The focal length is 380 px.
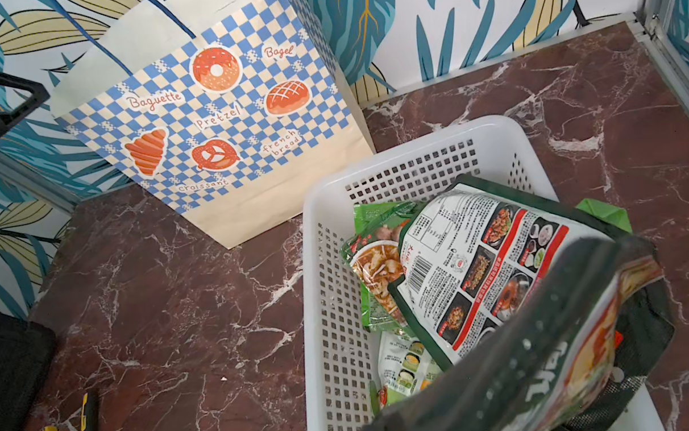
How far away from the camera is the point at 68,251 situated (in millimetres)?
839

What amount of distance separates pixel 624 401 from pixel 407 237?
9.63 inches

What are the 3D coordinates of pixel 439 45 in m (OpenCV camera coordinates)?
(0.161, -0.265, 0.633)

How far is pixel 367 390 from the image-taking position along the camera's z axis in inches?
16.09

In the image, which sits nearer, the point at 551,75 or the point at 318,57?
the point at 318,57

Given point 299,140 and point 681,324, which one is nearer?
point 681,324

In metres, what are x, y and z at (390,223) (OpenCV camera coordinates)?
(0.059, 0.009, 0.468)

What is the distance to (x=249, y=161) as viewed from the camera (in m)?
0.52

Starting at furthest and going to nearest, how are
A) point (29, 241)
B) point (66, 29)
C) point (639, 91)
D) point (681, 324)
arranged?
point (29, 241) > point (66, 29) > point (639, 91) > point (681, 324)

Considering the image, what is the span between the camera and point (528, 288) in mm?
322

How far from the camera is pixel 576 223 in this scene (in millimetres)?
301

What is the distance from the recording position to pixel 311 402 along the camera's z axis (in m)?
0.35

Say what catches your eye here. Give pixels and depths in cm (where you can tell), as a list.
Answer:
- large dark condiment packet [501, 361]
- white perforated basket [419, 149]: 44.7 cm

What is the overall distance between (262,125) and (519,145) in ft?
0.98

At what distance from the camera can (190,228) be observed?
0.72 meters

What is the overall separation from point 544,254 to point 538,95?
0.32 meters

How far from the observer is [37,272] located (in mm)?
877

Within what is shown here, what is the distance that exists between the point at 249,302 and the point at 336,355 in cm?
22.3
